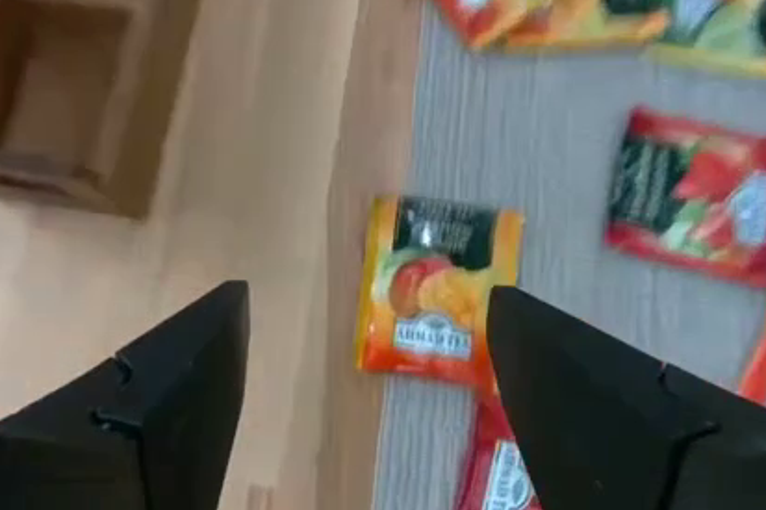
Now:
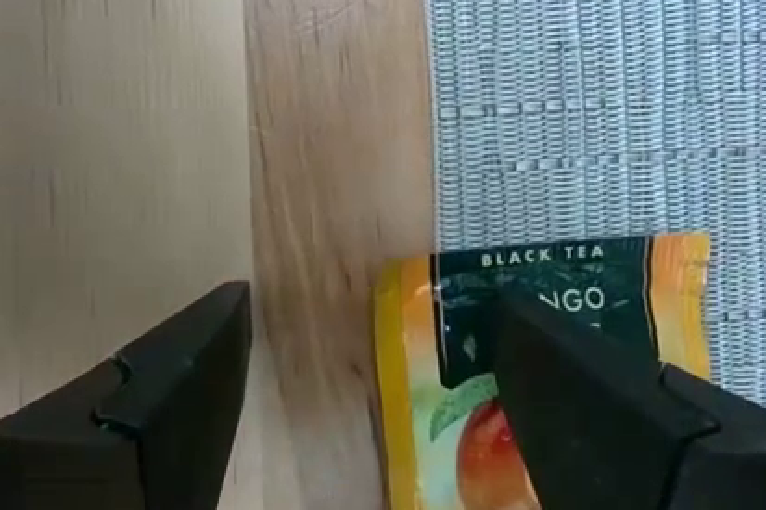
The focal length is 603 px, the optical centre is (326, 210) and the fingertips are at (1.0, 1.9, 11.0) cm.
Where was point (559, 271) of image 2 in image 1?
[453, 207]
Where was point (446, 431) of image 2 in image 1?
[388, 270]
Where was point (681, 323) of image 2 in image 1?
[508, 252]
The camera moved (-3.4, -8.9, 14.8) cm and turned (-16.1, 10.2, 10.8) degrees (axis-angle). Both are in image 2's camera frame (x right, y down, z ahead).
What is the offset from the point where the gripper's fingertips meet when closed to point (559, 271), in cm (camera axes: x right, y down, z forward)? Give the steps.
Match in image 1: (453, 207)
Lens distortion: small
With the camera's turn undone = (453, 207) rotated by (16.1, -10.2, -10.8) degrees = (328, 21)
Shift in y = 21 - 271 = -250 px
Pixels from centre = 21 - 210 = -189 px
Depth = (focal length × move down - pixels from centre × move ahead) / shift = (603 × (-8.9) - (-189) × 14.8) / (-250) = (-5366.7 - (-2797.2)) / (-250) = -2569.5 / (-250) = 10.3 cm
Right of the camera = (x - centre x) × depth / focal length = (559 - 326) × 10.3 / 603 = 4.0 cm
Down from the camera = (y - centre y) × depth / focal length = (271 - 210) × 10.3 / 603 = 1.0 cm
From the fingertips = (right, down, depth) - fingertips = (4.0, 1.0, 10.3) - (1.0, 1.9, 11.0) = (3.0, -0.9, -0.7) cm
If I closed now, would that point be between the fingertips? maybe
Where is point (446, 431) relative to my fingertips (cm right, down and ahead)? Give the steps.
Match in image 1: (388, 270)
Lens distortion: small
With the camera's turn undone = (388, 270) rotated by (16.1, -10.2, -10.8) degrees = (274, 97)
Shift in y = 97 - 431 = -334 px
Pixels from centre = 97 - 210 = -113 px
Depth = (focal length × move down - pixels from centre × move ahead) / shift = (603 × (-8.9) - (-113) × 14.8) / (-334) = (-5366.7 - (-1672.4)) / (-334) = -3694.3 / (-334) = 11.1 cm
Right of the camera = (x - centre x) × depth / focal length = (446 - 326) × 11.1 / 603 = 2.2 cm
Down from the camera = (y - centre y) × depth / focal length = (431 - 210) × 11.1 / 603 = 4.1 cm
From the fingertips = (right, down, depth) - fingertips = (2.2, 4.1, 11.1) - (1.0, 1.9, 11.0) = (1.2, 2.2, 0.1) cm
If I closed now, would that point be between the fingertips? no
